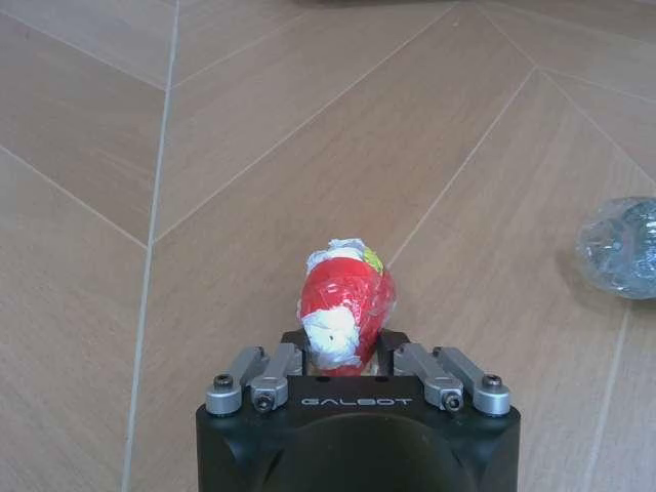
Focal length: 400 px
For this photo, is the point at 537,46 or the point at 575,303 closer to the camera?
point at 575,303
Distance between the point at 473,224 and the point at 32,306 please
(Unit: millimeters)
296
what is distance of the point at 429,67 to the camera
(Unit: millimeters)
432
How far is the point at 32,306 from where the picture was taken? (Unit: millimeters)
241
